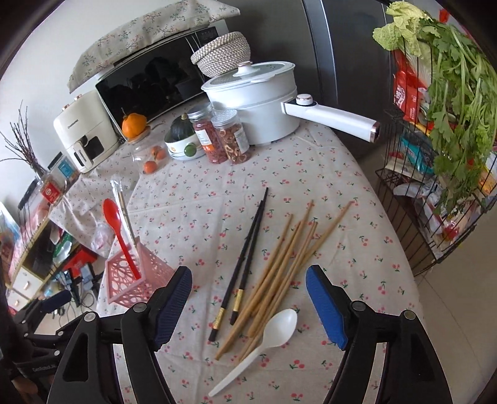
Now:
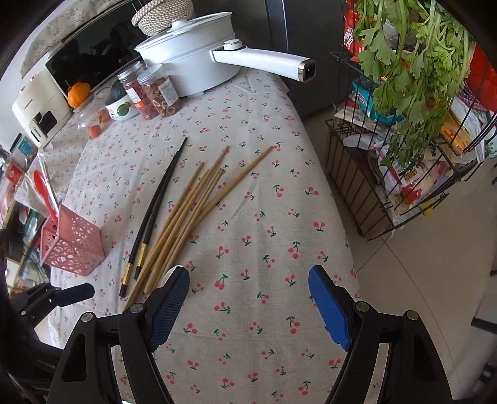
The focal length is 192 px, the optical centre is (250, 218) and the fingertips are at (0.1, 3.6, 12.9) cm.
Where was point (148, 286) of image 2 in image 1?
[251, 331]
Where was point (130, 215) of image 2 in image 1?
[216, 260]
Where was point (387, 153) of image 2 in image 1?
[436, 203]
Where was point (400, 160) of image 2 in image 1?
[448, 209]
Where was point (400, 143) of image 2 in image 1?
[448, 195]
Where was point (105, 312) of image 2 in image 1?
[183, 355]
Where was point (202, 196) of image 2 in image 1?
[302, 247]
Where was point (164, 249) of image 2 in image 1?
[269, 294]
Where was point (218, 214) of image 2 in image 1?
[316, 262]
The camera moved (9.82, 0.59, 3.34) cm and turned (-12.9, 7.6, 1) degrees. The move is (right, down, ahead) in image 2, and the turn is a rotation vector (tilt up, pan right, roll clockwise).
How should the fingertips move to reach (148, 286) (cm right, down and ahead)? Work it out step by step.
Same point in image 1: (251, 331)
Lens distortion: too large to triangulate
Depth ≈ 19.9 cm
Right of the camera ≈ -12.4 cm
Down from the camera ≈ 8.2 cm
Offset = (right, down, depth) − fingertips = (-12.4, 8.2, 19.9) − (0.1, 3.6, 12.9) = (-12.5, 4.6, 7.0) cm
Would closing now pinch that exact spot? no
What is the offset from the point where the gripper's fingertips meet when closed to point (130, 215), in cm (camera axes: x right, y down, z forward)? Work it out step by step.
Same point in image 1: (216, 260)
Lens distortion: too large to triangulate
Depth ≈ 26.3 cm
Right of the camera ≈ -19.1 cm
Down from the camera ≈ -0.6 cm
Offset = (right, down, depth) − fingertips = (-19.1, -0.6, 26.3) − (0.1, 3.6, 12.9) = (-19.2, -4.2, 13.4) cm
Would closing now pinch that exact spot? no
